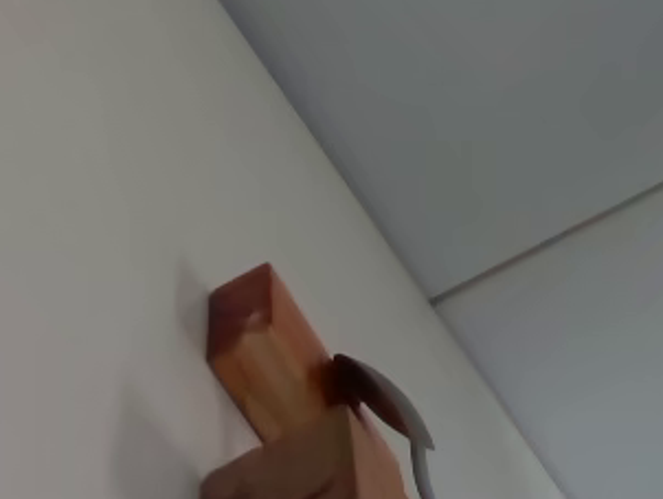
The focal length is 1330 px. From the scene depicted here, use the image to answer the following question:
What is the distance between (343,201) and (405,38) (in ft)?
0.24

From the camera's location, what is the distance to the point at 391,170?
1.934ft

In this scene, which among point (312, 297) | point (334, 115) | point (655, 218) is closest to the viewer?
point (312, 297)

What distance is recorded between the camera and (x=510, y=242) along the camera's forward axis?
634mm

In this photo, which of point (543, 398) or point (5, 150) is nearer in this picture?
point (5, 150)

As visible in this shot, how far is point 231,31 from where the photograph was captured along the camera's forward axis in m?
0.50

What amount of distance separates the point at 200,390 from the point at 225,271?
66 millimetres

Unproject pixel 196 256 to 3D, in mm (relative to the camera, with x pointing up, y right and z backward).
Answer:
(-1, -30, -301)

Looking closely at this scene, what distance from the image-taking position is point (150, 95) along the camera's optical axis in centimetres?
33.5

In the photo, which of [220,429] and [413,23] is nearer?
[220,429]

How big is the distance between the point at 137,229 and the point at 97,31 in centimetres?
6.9

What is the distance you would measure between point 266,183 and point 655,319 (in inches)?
13.15

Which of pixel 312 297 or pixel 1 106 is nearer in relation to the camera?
pixel 1 106

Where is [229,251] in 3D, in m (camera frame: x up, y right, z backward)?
(-0.001, -0.025, -0.331)

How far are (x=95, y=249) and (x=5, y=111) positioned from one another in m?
0.03

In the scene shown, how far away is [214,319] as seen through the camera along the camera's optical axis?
0.28m

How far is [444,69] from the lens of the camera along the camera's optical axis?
1.830 ft

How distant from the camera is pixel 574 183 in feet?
2.02

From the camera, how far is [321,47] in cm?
53.9

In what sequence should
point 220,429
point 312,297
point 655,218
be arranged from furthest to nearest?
1. point 655,218
2. point 312,297
3. point 220,429

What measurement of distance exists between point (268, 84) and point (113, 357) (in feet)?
1.00

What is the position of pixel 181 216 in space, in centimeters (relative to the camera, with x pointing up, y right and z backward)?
(0.8, -3.4, -30.6)

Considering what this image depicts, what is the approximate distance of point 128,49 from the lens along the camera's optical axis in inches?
13.35
